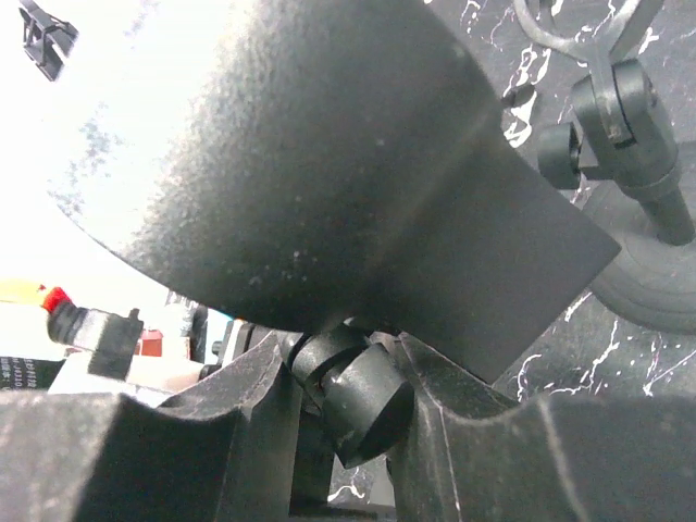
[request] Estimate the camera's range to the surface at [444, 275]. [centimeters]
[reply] 9.2
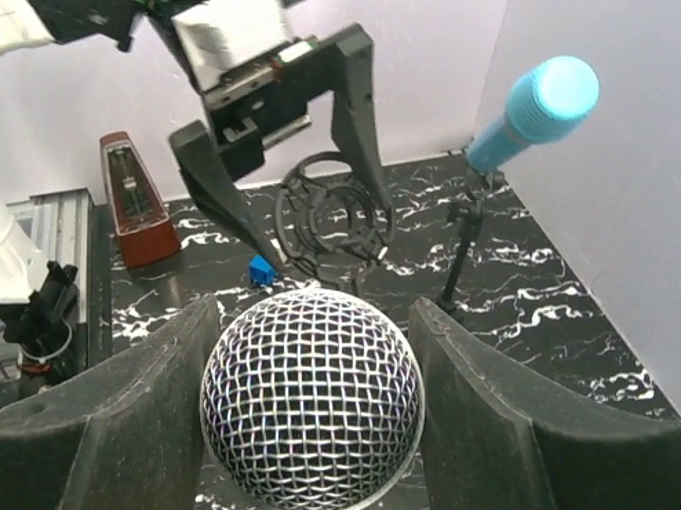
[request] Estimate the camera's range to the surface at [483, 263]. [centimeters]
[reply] 87.5
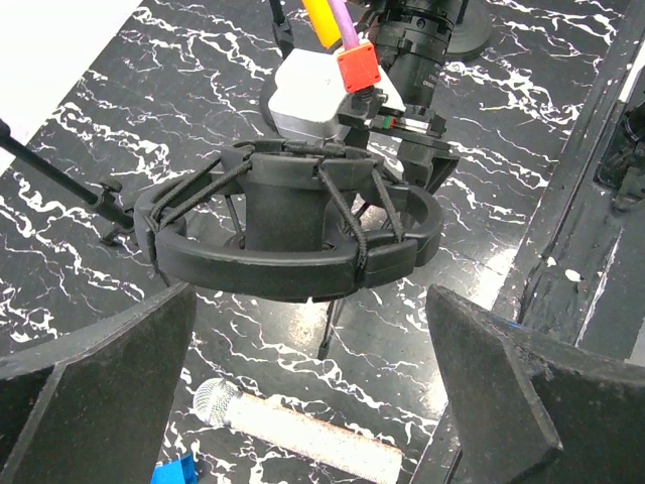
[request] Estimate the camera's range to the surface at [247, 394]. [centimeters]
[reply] 44.7
